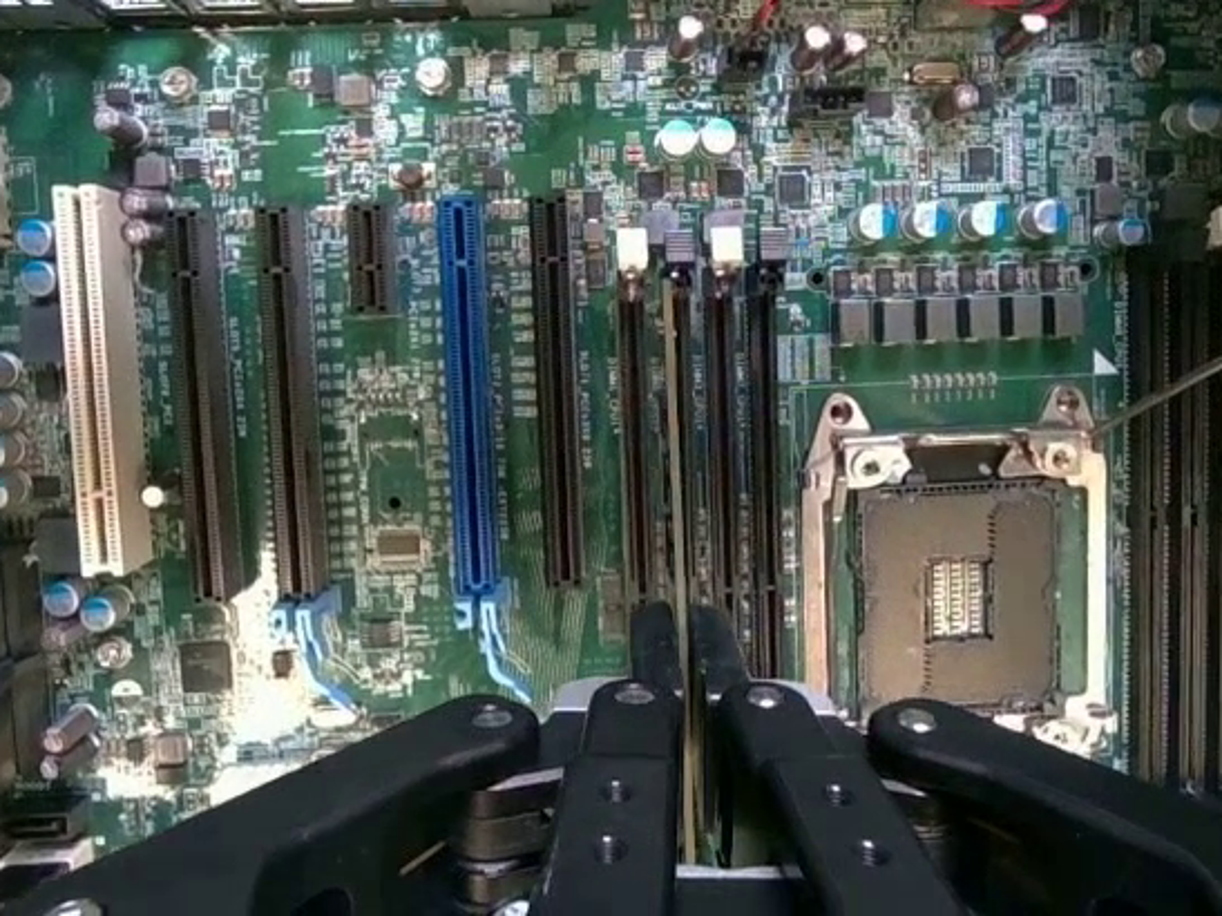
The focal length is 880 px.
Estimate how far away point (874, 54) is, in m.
0.209
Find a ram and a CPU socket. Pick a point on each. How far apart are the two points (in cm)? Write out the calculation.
Ram: at (675, 479), depth ≈ 20.5 cm
CPU socket: at (959, 581), depth ≈ 21.6 cm
Gap in the image plane ≈ 7.6 cm
Depth gap = 21.6 - 20.5 = 1.1 cm
Distance = sqrt(gap in the image plane^2 + depth gap^2) = sqrt(7.6^2 + 1.1^2) = 7.7 cm
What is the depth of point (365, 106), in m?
0.205
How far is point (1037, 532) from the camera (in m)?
0.216
